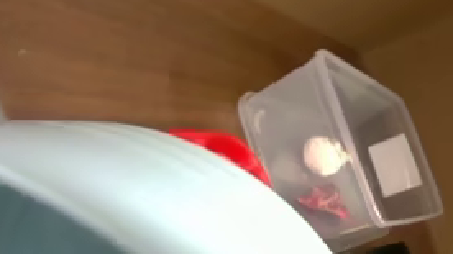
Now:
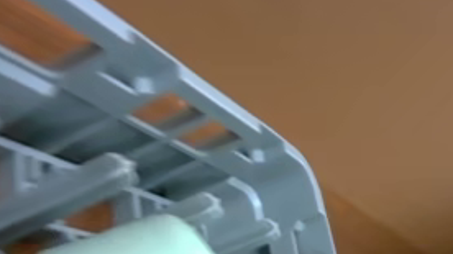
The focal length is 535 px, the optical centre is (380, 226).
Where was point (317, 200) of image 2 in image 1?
out of view
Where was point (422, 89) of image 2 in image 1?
out of view
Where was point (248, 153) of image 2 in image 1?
out of view
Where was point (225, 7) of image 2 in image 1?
out of view
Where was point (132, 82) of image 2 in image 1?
out of view
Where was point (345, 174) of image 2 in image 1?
out of view
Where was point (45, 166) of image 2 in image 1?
out of view
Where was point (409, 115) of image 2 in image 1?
out of view
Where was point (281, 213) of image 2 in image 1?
out of view
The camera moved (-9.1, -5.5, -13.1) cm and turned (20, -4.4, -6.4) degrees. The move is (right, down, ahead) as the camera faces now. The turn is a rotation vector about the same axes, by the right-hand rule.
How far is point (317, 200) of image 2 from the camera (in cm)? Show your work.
Match in image 1: out of view, so can't triangulate
Depth ≈ 34.0 cm
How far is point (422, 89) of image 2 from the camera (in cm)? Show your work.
Match in image 1: out of view, so can't triangulate
Depth ≈ 52.1 cm
